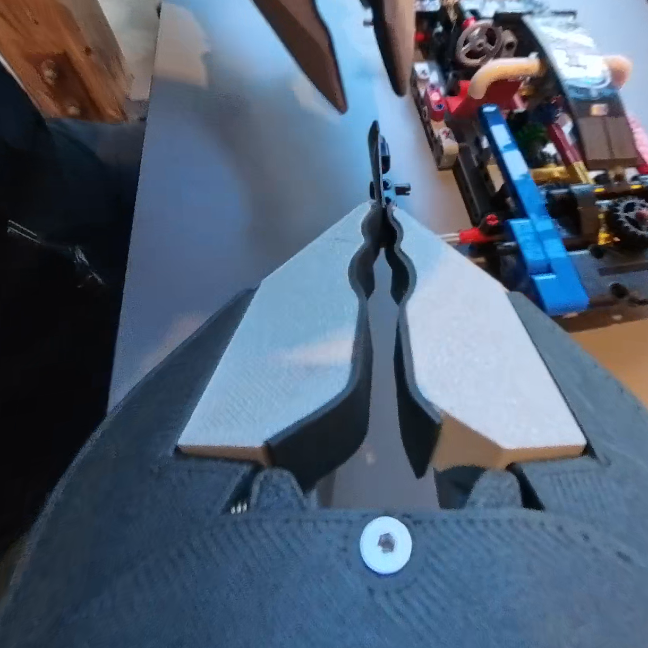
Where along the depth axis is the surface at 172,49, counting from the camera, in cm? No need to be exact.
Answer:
25
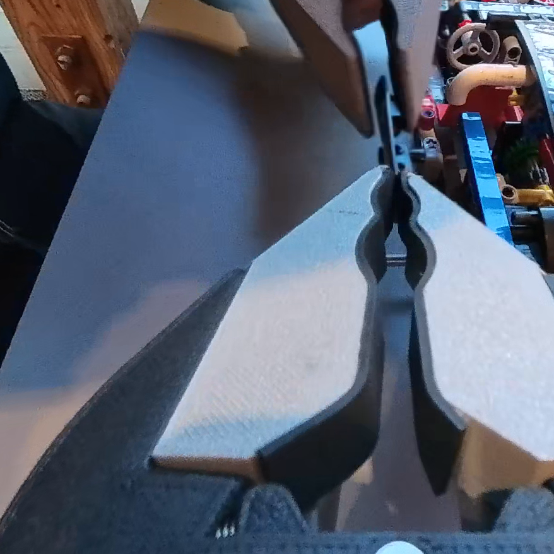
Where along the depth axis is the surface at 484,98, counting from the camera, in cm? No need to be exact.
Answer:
19
